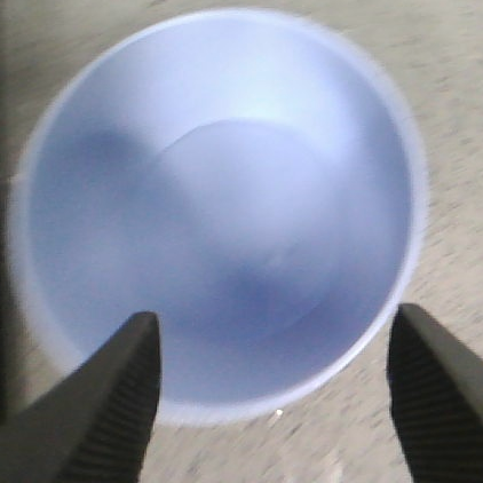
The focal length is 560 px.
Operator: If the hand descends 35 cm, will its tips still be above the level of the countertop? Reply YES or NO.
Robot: NO
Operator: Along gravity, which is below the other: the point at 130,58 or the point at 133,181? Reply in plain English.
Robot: It's the point at 133,181.
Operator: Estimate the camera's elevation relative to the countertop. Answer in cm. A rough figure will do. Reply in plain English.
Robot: It's 27 cm up.
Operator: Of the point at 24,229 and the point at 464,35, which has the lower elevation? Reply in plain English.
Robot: It's the point at 464,35.
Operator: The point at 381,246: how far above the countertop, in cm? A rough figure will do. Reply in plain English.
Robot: It's 6 cm up.
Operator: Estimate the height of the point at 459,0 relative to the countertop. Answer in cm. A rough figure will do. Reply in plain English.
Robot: Its height is 0 cm.
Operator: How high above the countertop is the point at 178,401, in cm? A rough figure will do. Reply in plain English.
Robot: It's 7 cm up.
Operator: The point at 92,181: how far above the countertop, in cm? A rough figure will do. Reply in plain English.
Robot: Its height is 4 cm.
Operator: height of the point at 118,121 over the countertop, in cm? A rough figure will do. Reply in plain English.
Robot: Its height is 5 cm.
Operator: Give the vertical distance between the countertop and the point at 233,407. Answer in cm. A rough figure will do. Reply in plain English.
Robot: Its height is 7 cm.
